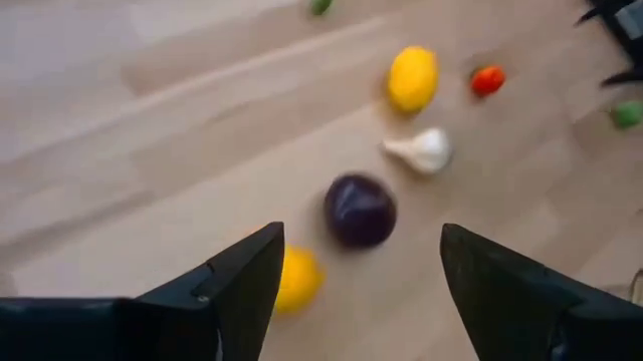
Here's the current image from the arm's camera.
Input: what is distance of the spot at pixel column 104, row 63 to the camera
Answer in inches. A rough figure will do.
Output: 11 in from the camera.
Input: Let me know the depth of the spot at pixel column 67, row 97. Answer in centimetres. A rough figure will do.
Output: It's roughly 27 cm from the lens.
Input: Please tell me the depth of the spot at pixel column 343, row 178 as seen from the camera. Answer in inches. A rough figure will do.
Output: It's roughly 11 in from the lens.
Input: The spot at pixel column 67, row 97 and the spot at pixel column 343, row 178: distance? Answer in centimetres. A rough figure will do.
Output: Best guess: 24 cm.
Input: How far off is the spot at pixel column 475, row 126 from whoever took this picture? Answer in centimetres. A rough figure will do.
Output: That's 39 cm.
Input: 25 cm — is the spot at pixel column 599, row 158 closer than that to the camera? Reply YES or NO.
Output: NO
